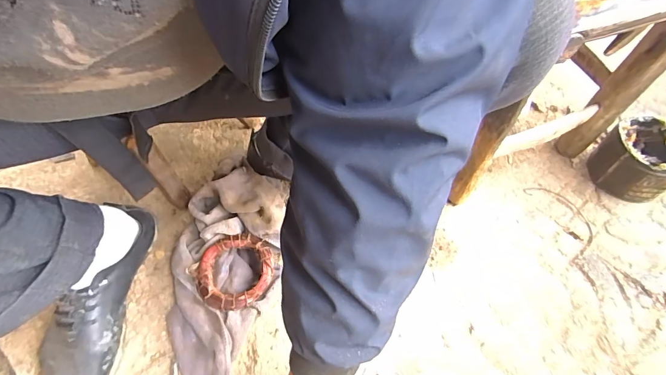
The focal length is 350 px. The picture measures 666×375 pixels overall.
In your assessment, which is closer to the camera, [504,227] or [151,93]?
[151,93]

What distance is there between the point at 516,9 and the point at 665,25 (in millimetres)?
440

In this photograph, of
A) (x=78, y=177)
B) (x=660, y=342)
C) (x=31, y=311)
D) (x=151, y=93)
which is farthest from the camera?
(x=78, y=177)

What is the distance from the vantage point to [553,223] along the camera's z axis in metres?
0.565

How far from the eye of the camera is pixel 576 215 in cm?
57.1

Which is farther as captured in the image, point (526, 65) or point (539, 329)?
point (539, 329)

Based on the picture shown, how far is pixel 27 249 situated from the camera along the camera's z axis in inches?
15.43

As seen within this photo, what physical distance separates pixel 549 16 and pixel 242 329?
0.484 m

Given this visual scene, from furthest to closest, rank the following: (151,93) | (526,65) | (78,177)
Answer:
1. (78,177)
2. (151,93)
3. (526,65)

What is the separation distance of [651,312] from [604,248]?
0.103 m

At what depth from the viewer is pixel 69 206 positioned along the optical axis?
17.36 inches

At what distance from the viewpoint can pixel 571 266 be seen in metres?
0.521

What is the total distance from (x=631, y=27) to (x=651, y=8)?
0.084ft

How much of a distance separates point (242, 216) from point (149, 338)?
8.03 inches

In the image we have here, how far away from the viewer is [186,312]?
1.628 feet

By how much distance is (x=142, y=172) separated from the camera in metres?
0.445

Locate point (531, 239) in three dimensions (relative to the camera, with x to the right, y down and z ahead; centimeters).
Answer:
(32.3, 8.5, 55.4)

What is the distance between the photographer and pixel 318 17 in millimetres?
174

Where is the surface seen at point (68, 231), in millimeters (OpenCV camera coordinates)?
(-294, 49, 415)

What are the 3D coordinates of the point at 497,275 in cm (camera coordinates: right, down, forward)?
(25.0, 13.3, 52.1)

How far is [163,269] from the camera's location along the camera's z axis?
551mm

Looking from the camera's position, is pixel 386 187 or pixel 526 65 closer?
pixel 386 187

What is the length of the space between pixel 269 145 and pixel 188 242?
0.648ft
